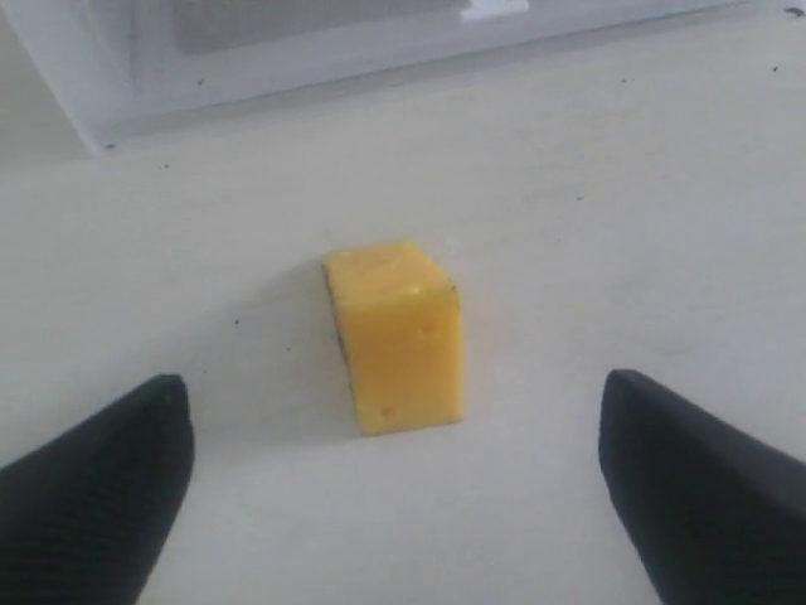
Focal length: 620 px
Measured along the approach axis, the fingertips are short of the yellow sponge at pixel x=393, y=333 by 0.042 m.
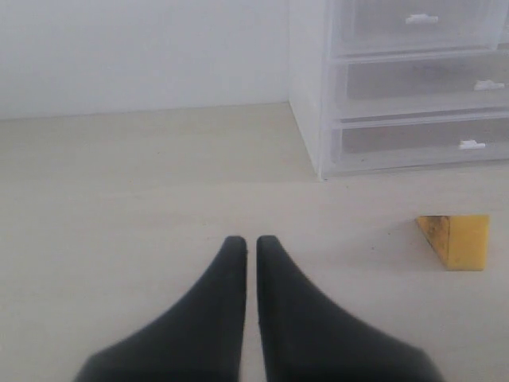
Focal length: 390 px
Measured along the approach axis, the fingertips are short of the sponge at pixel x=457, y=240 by 0.195 m.
